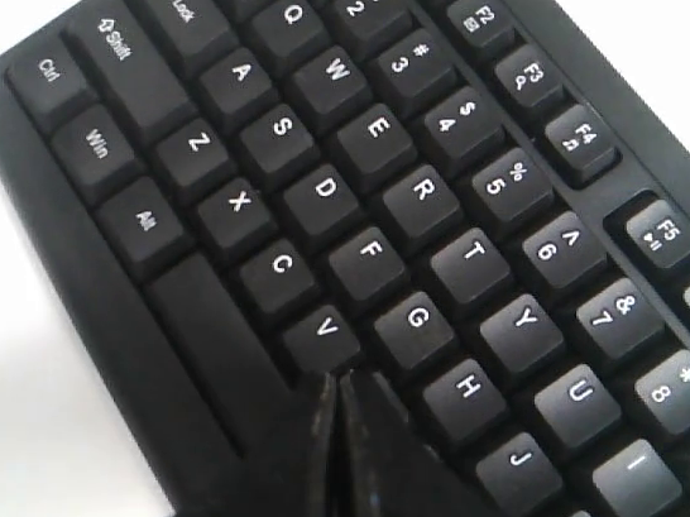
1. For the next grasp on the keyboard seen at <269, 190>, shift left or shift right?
Left.
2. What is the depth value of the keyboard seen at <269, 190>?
6.0 inches.
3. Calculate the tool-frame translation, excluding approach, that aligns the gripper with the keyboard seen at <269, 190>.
Left 0.6 inches, up 1.6 inches.
